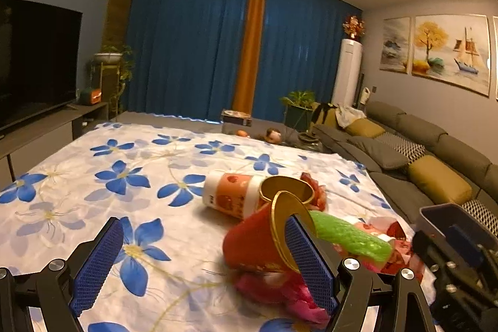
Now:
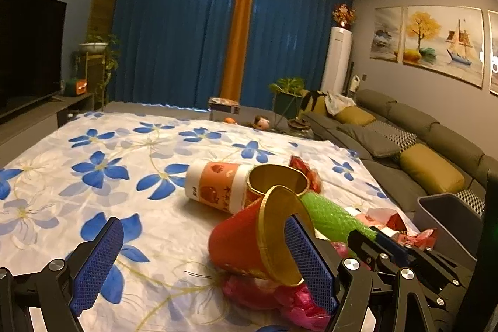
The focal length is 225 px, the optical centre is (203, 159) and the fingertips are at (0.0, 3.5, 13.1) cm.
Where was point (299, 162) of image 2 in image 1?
[309, 176]
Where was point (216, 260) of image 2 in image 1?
[230, 260]
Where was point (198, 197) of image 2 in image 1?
[215, 204]
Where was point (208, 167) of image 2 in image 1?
[224, 178]
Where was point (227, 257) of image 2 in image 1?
[239, 257]
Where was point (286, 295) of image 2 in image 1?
[291, 289]
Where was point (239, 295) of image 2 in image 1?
[250, 290]
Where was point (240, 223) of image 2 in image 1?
[250, 226]
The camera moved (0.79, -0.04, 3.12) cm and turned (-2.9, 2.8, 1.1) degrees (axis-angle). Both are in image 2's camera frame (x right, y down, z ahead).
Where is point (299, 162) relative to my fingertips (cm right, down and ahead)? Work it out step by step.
Same point in image 1: (309, 176)
Lens distortion: small
With the camera's turn undone = (309, 176) rotated by (2.9, -2.8, -1.1) degrees = (296, 162)
Disparity in x = 296 - 299 = -3 px, too small to triangulate
Depth by eye ≈ 27.3 cm
Right of the camera ≈ 12.4 cm
Down from the camera ≈ 0.3 cm
From the fingertips = (right, down, depth) - fingertips = (12.4, 0.3, 27.3) - (0.0, 3.5, 13.1) = (12.4, -3.2, 14.2) cm
Between the fingers? no
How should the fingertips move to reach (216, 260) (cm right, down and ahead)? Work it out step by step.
Same point in image 1: (230, 260)
Lens distortion: small
With the camera's turn undone = (230, 260) rotated by (2.9, -2.8, -1.1) degrees = (220, 246)
Disparity in y = 246 - 260 = -14 px
Pixels from centre = 246 - 159 = 87 px
Depth = (focal length * move down - pixels from centre * move ahead) / disparity = (225 * (-0.04) - 87 * 3.12) / (-14) = (-9 - 271.44) / (-14) = -280.44 / (-14) = 20.0 cm
Right of the camera ≈ 1.2 cm
Down from the camera ≈ 9.7 cm
From the fingertips = (right, down, depth) - fingertips = (1.2, 9.7, 20.0) - (0.0, 3.5, 13.1) = (1.2, 6.2, 6.9) cm
Between the fingers? no
